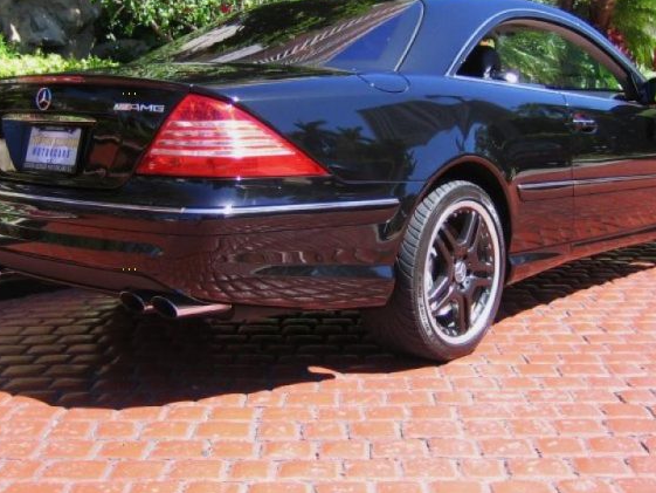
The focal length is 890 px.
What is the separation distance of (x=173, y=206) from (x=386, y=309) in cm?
100

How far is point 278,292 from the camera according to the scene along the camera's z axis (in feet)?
10.5

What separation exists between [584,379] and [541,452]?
0.77m

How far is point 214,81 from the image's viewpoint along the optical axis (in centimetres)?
316

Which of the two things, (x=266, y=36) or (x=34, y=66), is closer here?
(x=266, y=36)

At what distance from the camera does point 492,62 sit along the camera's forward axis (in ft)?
13.2

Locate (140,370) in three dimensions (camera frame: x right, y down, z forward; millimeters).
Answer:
(-787, 521, 3808)

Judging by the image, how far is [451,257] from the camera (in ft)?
12.1

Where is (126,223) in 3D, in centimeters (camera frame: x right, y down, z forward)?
(-68, -8, 304)

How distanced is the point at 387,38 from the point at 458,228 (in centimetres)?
86

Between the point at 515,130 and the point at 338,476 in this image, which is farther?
the point at 515,130

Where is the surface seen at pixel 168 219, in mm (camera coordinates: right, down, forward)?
(-526, -90, 2968)

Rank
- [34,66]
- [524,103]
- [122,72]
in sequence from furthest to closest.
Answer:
[34,66] > [524,103] > [122,72]

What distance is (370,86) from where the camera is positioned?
339 centimetres

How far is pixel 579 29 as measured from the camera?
15.4ft

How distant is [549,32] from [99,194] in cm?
262

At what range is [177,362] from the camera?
3897 mm

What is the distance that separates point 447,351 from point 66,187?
1656mm

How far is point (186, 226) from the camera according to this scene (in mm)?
2954

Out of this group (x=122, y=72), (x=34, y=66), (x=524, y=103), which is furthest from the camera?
(x=34, y=66)

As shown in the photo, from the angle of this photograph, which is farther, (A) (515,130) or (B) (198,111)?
(A) (515,130)

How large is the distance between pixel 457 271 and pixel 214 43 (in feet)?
5.11

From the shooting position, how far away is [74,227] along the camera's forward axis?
3.20 meters
